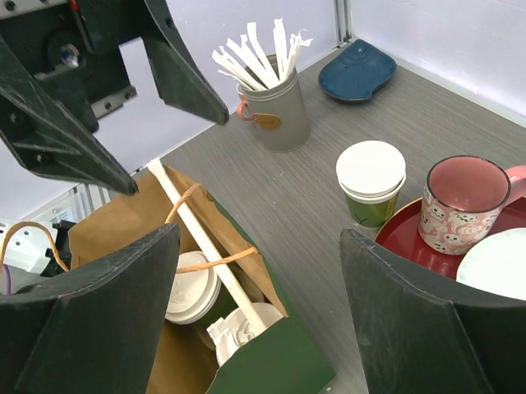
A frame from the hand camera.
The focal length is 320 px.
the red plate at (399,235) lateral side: Right
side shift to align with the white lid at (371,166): Right: 14.4 cm
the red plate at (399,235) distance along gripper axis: 18.5 cm
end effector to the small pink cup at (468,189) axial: 16.9 cm
